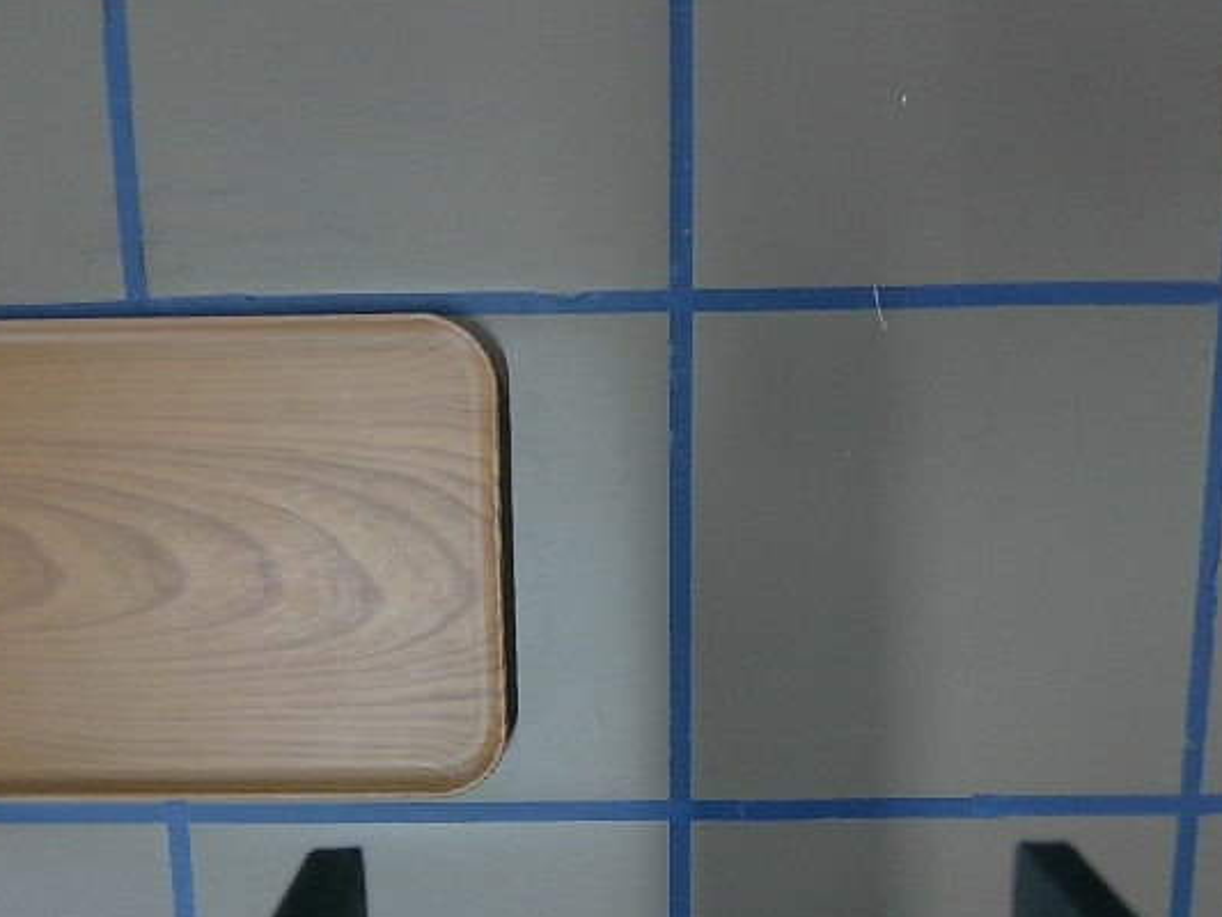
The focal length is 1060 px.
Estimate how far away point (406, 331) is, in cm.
47.5
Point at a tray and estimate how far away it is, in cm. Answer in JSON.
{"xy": [184, 555], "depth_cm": 49.3}
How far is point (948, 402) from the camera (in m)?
0.477
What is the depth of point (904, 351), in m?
0.474
